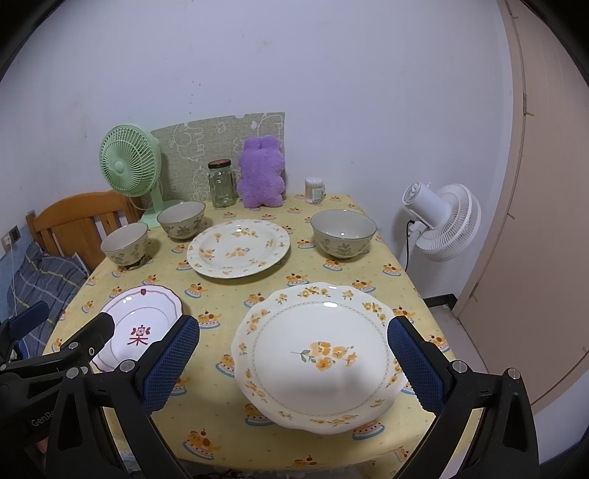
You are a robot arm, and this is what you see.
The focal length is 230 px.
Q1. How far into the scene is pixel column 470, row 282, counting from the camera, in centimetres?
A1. 101.2

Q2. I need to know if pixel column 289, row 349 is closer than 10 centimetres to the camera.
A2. No

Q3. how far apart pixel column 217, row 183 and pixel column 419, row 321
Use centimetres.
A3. 61.5

